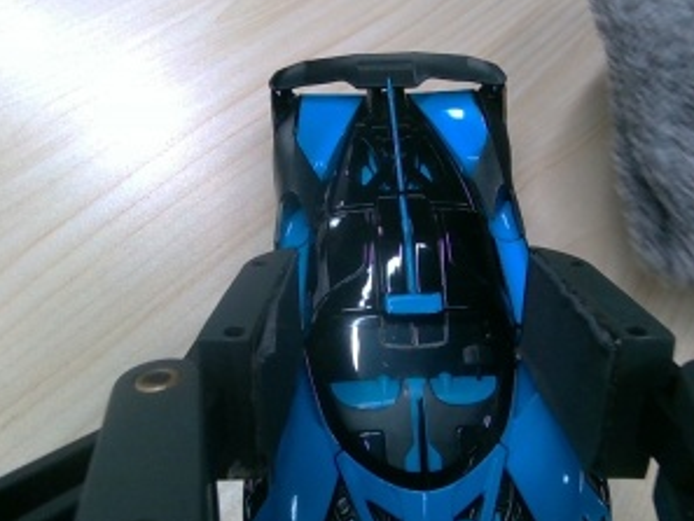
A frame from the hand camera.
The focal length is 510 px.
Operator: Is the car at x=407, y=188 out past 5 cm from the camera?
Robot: Yes.
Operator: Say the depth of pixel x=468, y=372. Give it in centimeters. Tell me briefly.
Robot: From the lens, pixel x=468, y=372 is about 10.1 cm away.
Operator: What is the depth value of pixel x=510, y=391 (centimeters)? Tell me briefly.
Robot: The z-distance from the camera to pixel x=510, y=391 is 8.9 cm.
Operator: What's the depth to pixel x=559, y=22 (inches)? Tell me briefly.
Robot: The camera sees pixel x=559, y=22 at a depth of 8.8 in.
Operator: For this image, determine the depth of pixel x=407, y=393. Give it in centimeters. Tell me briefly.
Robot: The range from the camera to pixel x=407, y=393 is 10.1 cm.
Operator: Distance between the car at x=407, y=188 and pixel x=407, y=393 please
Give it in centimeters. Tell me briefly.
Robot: The segment joining the car at x=407, y=188 and pixel x=407, y=393 has a length of 4.2 cm.
